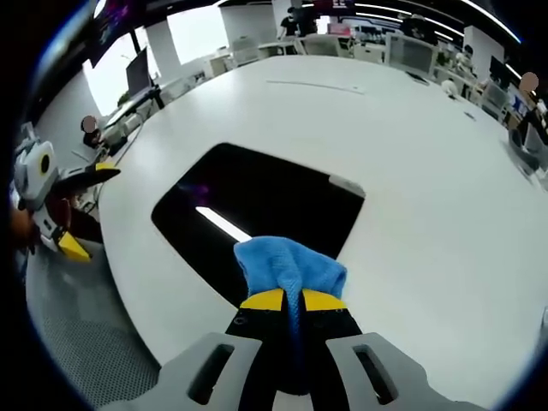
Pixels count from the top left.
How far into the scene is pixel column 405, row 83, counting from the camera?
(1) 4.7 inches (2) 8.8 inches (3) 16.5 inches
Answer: (3)
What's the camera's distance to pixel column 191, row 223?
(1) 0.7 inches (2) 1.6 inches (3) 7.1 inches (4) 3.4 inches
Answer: (3)
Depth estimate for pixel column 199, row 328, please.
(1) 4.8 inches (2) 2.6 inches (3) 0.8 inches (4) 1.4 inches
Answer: (1)
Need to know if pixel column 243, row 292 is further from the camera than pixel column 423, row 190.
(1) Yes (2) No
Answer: (2)
